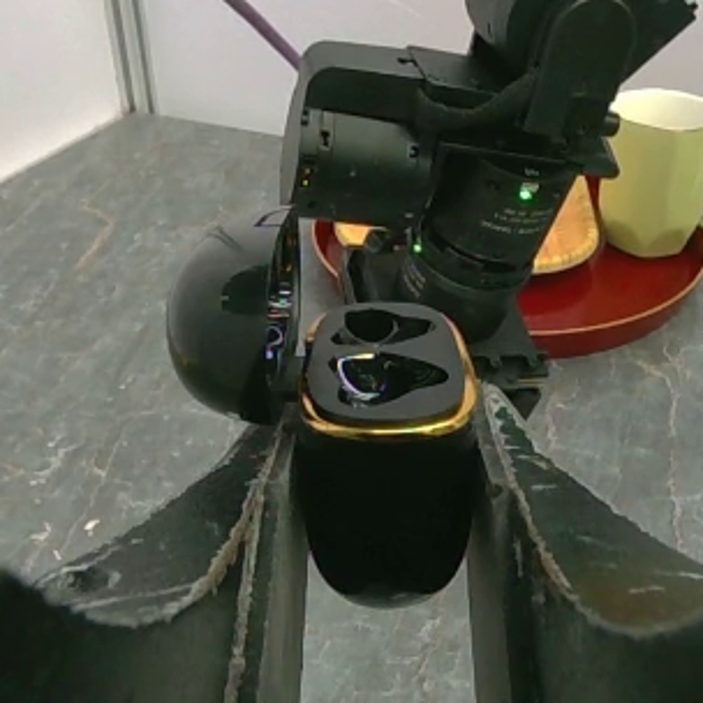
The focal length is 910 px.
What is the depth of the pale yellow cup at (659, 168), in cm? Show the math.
True size ≈ 12.5 cm
Edges: (644, 255), (674, 91)
Size in the image = √((674 - 644)² + (255 - 91)²) = 167 px
Depth = focal length × true size / size in the image = 910 × 12.5 / 167 = 68.1 cm
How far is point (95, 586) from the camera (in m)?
0.07
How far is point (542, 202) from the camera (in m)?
0.37
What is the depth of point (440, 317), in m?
0.14
